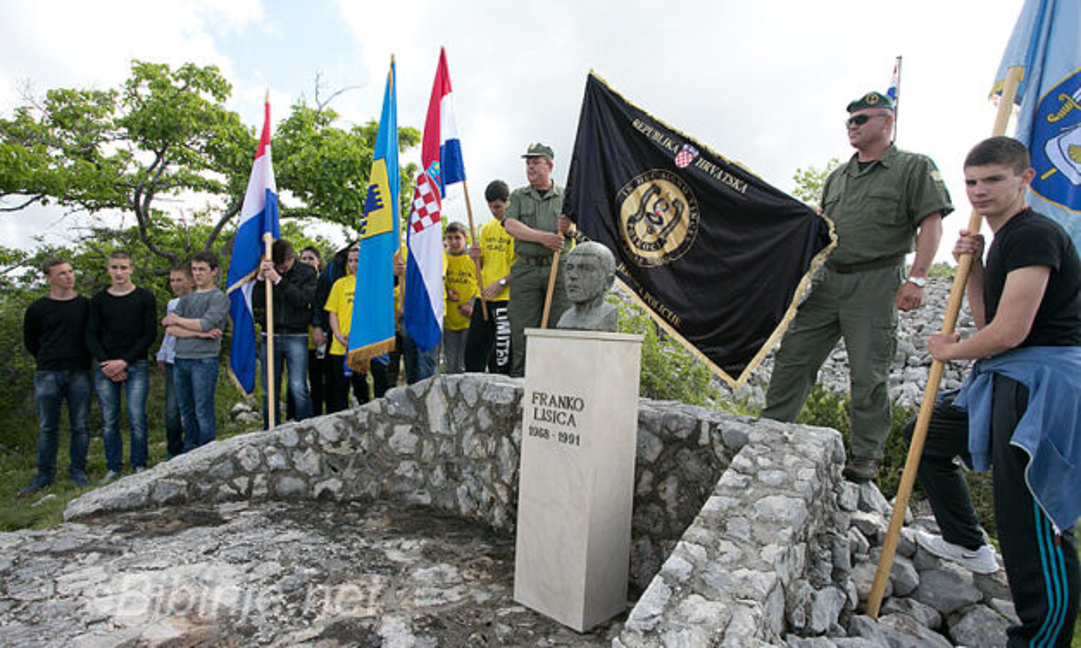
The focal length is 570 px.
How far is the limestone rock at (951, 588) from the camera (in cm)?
305.5
